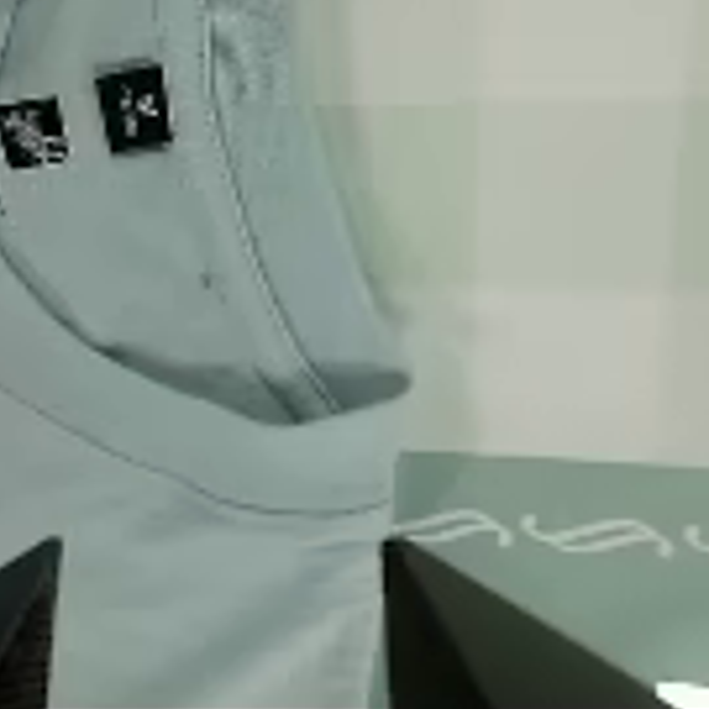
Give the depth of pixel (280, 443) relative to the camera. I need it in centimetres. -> Looks like 29.6 centimetres.
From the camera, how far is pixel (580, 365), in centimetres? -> The depth is 27.8 centimetres.
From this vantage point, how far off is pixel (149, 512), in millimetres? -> Approximately 309 millimetres.
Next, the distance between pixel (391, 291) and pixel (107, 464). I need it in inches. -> I get 3.5 inches.
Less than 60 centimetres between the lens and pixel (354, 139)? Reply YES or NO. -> YES.
